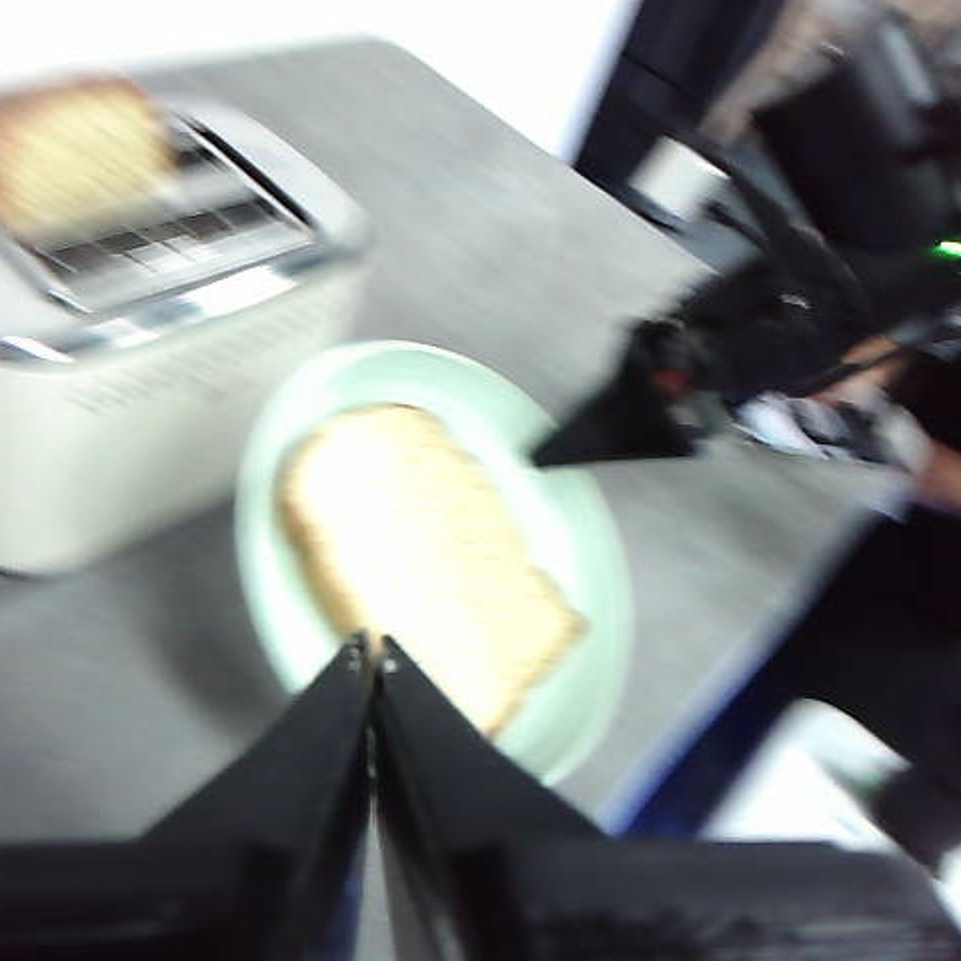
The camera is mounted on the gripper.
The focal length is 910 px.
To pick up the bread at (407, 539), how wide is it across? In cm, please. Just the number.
13.6

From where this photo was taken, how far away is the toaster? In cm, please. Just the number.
41.3

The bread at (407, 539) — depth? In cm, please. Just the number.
35.6

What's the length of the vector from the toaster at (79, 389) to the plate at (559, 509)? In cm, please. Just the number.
22.6

